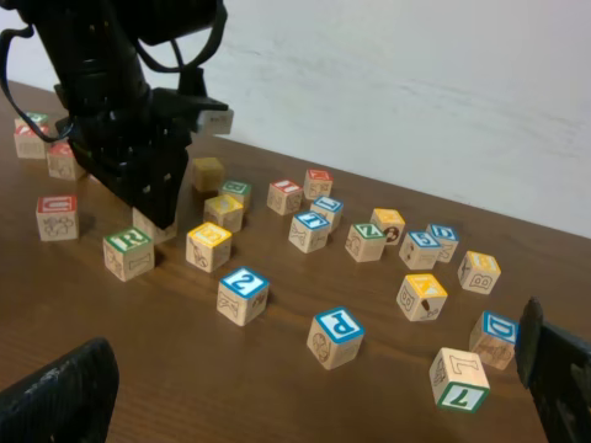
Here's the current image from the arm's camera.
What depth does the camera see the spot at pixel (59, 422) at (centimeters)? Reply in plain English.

8 centimeters.

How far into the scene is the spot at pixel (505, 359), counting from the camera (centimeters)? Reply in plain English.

It's roughly 32 centimeters from the lens.

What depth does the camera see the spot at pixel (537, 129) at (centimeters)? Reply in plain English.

Close to 52 centimeters.

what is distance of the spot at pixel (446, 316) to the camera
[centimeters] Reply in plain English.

The camera is 37 centimeters from the spot at pixel (446, 316).

